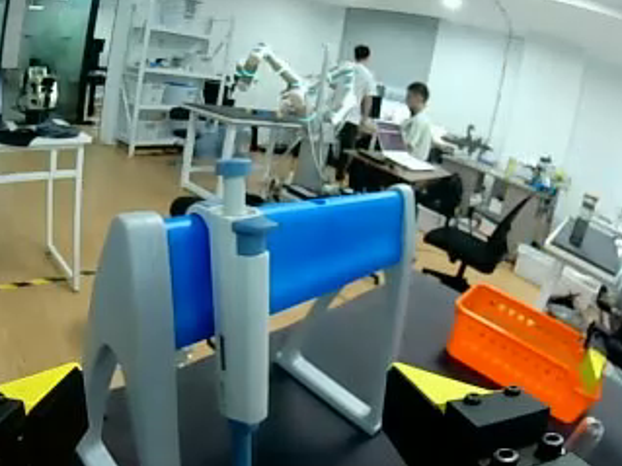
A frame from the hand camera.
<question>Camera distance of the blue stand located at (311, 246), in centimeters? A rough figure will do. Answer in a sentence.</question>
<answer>The distance between the lens and the blue stand located at (311, 246) is 28 cm.</answer>
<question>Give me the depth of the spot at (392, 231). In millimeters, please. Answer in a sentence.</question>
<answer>The distance between the lens and the spot at (392, 231) is 379 mm.</answer>
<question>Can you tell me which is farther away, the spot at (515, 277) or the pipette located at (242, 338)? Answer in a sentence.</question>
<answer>Comparing the pipette located at (242, 338) and the spot at (515, 277), the more distant object is the spot at (515, 277).</answer>
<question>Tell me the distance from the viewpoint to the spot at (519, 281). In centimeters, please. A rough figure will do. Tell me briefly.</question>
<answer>The spot at (519, 281) is at a depth of 331 cm.</answer>
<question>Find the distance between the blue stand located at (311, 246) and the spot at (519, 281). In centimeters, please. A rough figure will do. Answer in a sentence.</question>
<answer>A straight line from the blue stand located at (311, 246) to the spot at (519, 281) would be 357 cm long.</answer>
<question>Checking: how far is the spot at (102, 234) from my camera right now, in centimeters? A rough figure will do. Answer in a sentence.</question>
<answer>The spot at (102, 234) appears at a camera distance of 232 cm.</answer>
